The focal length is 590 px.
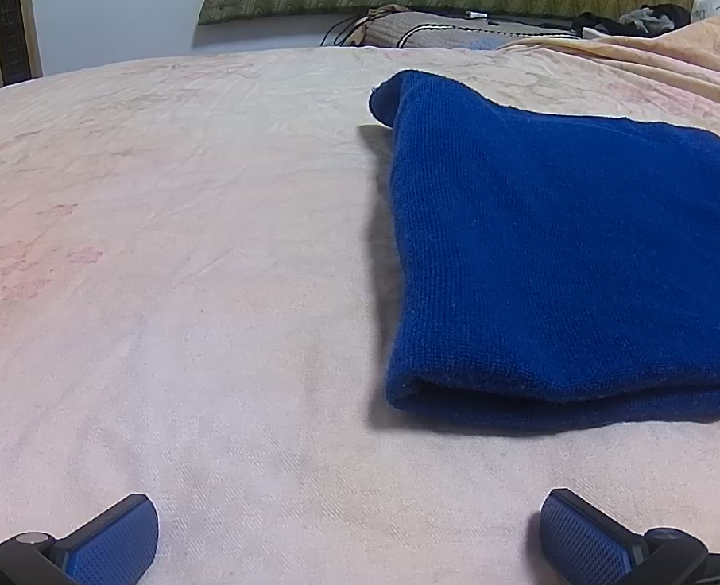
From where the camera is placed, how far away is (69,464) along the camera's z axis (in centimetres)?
15.2

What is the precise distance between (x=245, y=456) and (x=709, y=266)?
18.6 cm

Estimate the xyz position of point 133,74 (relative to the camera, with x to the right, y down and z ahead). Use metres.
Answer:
(-0.254, -0.255, 0.616)

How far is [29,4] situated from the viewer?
1.03 metres

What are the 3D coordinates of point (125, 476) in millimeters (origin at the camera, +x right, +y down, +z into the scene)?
(-65, 50, 150)

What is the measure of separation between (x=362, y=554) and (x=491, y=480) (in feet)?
0.14

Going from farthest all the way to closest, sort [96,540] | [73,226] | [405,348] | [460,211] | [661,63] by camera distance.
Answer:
1. [661,63]
2. [73,226]
3. [460,211]
4. [405,348]
5. [96,540]

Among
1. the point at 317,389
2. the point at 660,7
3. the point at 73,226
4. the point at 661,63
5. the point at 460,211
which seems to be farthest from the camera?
the point at 660,7

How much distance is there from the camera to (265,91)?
50.3 cm

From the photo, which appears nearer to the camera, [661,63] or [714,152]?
[714,152]

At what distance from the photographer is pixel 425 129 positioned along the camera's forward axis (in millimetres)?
265

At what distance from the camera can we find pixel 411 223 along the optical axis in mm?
203

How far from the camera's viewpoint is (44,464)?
151mm

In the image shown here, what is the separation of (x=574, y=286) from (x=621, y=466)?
0.06 metres

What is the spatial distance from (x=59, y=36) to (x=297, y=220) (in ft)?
4.45

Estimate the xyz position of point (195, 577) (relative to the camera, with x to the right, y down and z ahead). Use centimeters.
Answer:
(-3.9, 6.6, 12.5)

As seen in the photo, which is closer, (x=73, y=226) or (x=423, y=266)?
(x=423, y=266)

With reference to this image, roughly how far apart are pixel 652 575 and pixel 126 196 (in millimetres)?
312

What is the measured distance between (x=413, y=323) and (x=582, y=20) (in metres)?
1.34

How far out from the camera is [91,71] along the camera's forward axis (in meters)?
0.67

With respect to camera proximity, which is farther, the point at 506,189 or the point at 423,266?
the point at 506,189

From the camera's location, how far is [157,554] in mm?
130

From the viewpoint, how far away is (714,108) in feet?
1.72
